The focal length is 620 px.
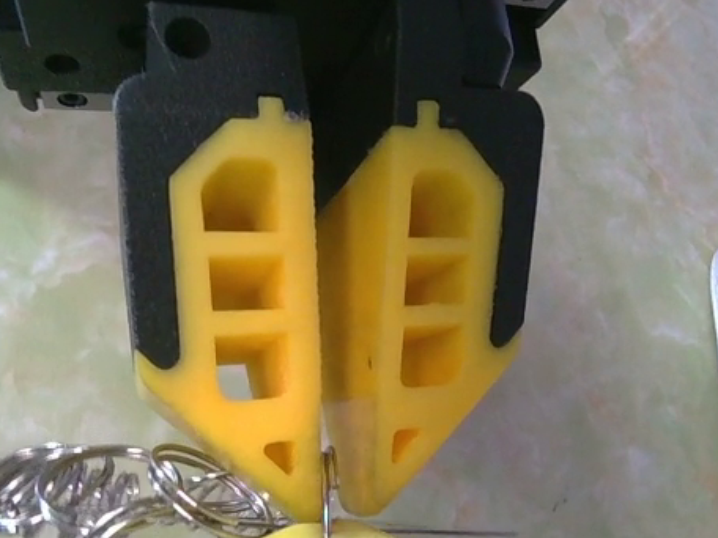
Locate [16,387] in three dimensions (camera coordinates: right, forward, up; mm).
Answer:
(-166, 281, -57)

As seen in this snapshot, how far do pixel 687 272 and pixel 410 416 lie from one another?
1.424 ft

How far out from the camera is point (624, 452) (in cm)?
38.3

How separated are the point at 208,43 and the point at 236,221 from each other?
25 millimetres

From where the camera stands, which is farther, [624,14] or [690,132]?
[624,14]

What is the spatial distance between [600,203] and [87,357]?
0.365m

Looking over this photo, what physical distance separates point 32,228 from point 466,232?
28.9 centimetres

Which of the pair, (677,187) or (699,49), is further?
(699,49)

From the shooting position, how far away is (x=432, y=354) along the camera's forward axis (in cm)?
10.4

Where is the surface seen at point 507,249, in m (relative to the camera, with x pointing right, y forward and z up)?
(0.024, 0.100, 0.003)

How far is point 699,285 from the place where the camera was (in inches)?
18.23

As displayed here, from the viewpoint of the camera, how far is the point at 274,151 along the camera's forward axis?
0.085 meters

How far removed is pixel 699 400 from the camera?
16.51 inches

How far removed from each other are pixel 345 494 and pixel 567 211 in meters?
0.382

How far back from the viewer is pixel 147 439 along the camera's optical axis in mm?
291

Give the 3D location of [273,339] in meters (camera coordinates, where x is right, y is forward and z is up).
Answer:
(-0.013, 0.089, -0.010)

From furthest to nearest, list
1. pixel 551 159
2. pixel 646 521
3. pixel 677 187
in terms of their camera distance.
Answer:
1. pixel 677 187
2. pixel 551 159
3. pixel 646 521

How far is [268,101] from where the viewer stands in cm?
8.5

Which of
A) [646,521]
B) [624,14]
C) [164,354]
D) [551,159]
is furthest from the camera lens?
[624,14]

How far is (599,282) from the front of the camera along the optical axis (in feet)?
1.418

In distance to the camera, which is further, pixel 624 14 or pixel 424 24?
pixel 624 14

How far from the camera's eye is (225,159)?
8.2 centimetres

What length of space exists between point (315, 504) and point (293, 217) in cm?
4.4
